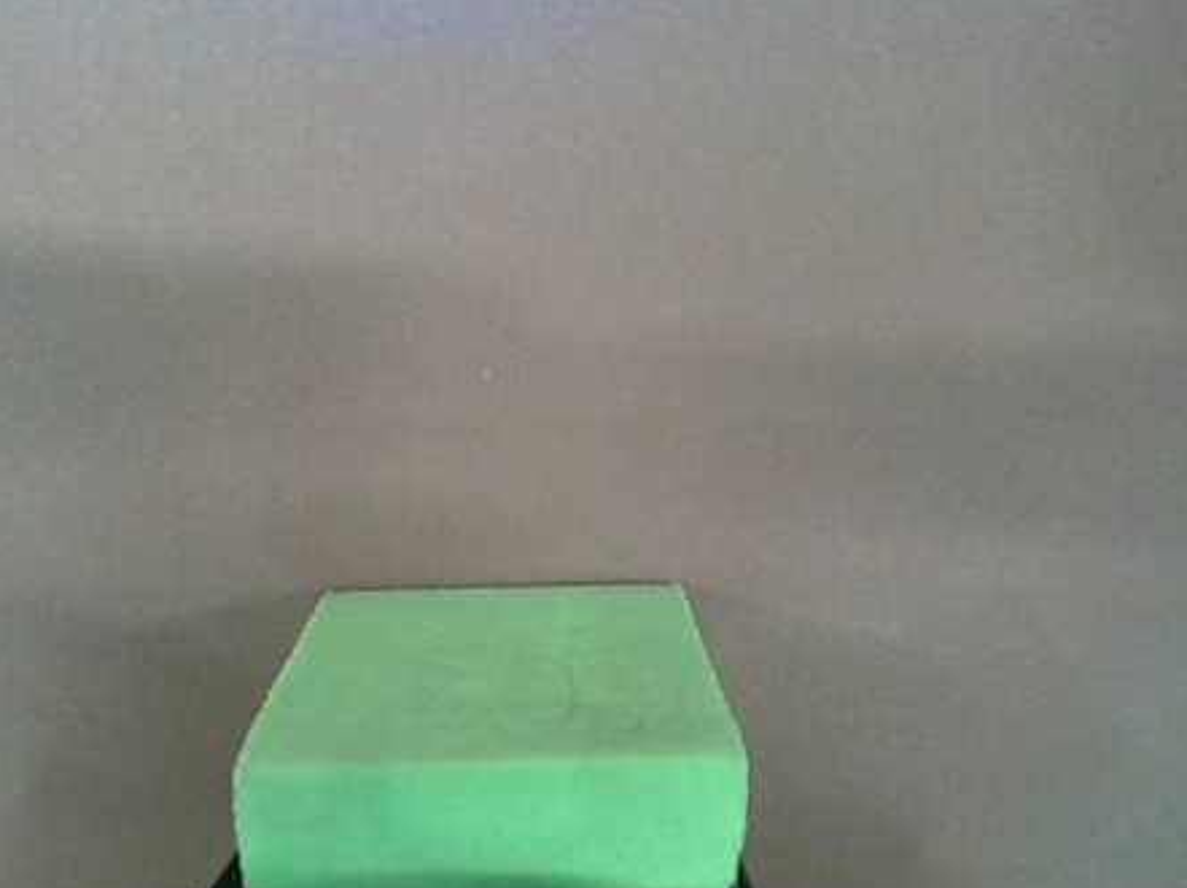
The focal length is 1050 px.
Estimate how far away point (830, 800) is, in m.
0.192
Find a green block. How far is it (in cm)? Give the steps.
Location: (488, 776)
Edges: (240, 861), (738, 861)
Apparent span = 738 - 240 = 498 px
Actual span ≈ 5.8 cm
Distance = focal length * actual span / apparent span = 1050 * 5.8 / 498 = 12.2 cm
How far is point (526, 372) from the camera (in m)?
0.161
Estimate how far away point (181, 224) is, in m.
0.151
